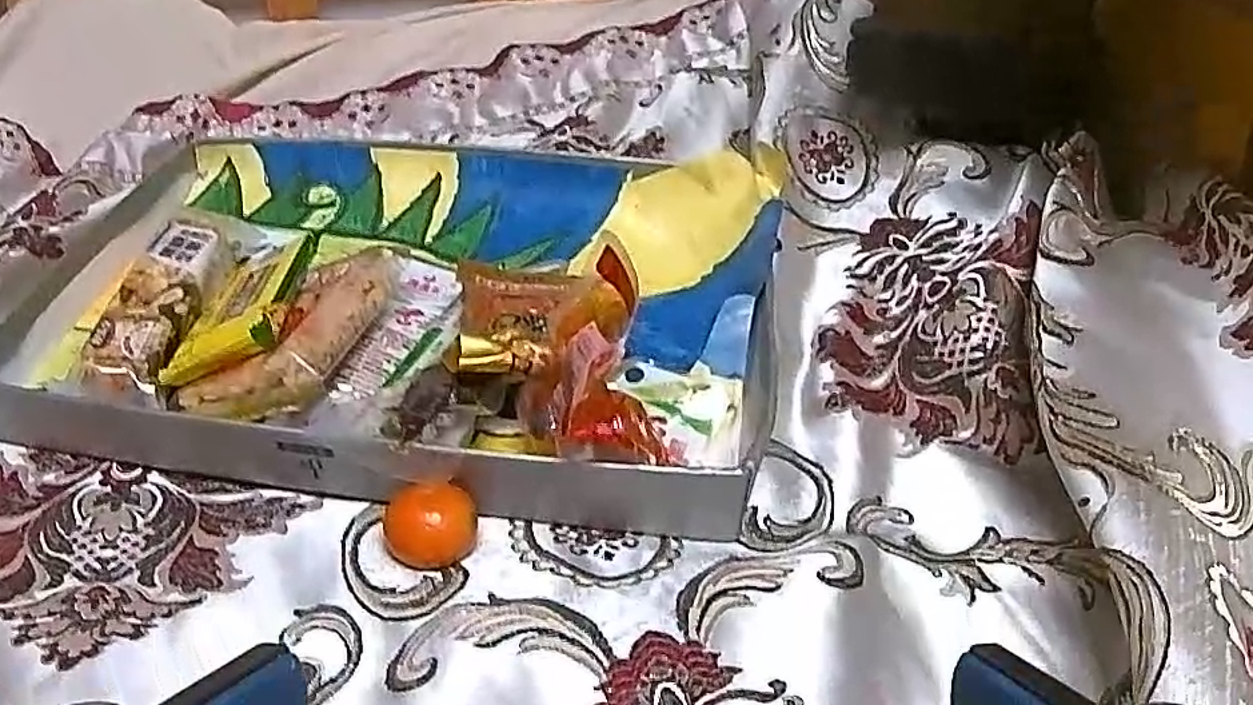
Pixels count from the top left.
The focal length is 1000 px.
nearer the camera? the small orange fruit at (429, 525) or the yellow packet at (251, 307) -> The small orange fruit is closest.
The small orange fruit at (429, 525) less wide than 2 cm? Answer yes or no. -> no
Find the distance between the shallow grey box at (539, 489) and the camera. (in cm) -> I'd estimate 36.5 cm.
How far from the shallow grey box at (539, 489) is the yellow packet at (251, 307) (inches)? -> Roughly 6.0 in.
